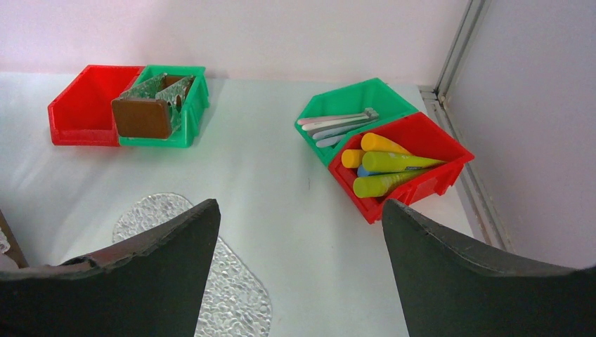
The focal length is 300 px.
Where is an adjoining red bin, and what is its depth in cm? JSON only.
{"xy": [412, 131], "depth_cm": 50.4}
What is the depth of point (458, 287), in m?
0.078
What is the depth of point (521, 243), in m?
0.460
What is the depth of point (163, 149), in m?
0.558
